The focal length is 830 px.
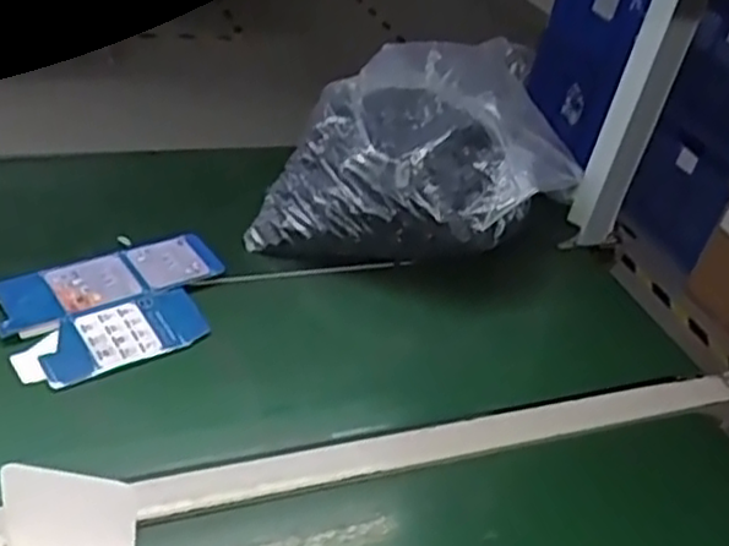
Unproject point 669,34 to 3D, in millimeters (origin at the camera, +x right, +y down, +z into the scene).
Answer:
(330, -257, 889)

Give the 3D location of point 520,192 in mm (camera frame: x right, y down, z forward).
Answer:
(169, -87, 896)

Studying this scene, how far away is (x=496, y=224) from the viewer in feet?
3.034

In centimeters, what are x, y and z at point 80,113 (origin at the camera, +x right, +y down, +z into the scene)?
(-87.2, -49.1, 255.3)

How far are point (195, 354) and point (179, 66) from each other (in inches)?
80.52

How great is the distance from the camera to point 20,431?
0.713 metres

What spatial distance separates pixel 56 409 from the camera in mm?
729

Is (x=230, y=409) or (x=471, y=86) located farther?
(x=471, y=86)

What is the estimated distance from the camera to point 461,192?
90.9 centimetres

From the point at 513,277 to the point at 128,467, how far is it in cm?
53.3

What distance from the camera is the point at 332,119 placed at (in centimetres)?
95.2

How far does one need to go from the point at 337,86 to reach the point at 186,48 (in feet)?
5.862

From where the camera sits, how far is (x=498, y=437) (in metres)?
0.765

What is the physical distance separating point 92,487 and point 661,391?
590mm

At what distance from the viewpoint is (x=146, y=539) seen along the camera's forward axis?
2.146ft

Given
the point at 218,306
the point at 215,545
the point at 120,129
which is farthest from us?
the point at 120,129

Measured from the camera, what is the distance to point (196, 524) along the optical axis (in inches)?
26.46

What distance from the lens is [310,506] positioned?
69.7cm

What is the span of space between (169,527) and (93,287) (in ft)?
0.901

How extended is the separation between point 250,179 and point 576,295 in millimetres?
435

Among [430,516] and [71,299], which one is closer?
[430,516]

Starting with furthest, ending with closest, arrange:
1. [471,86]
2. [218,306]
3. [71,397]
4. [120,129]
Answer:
[120,129]
[471,86]
[218,306]
[71,397]
